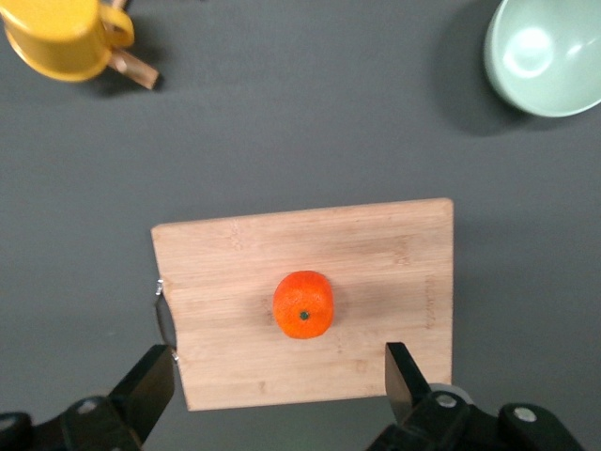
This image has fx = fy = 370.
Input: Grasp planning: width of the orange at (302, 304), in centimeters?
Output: around 6.3 centimeters
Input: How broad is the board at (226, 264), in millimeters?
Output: around 328 millimeters
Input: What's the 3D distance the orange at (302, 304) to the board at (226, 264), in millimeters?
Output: around 106 millimeters
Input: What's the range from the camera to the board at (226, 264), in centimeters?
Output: around 41.3 centimeters
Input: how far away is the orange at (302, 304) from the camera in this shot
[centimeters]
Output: around 36.3 centimeters
